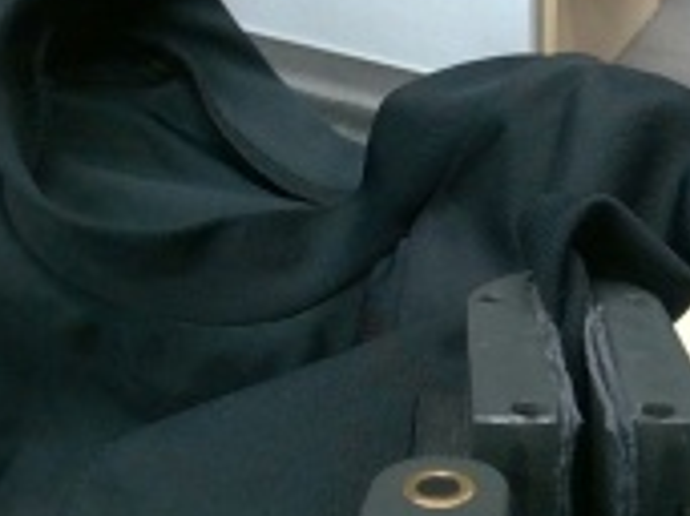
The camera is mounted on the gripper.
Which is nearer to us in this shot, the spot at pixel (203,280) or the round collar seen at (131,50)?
spot at pixel (203,280)
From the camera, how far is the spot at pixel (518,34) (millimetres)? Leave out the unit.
1481
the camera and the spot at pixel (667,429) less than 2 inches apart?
no
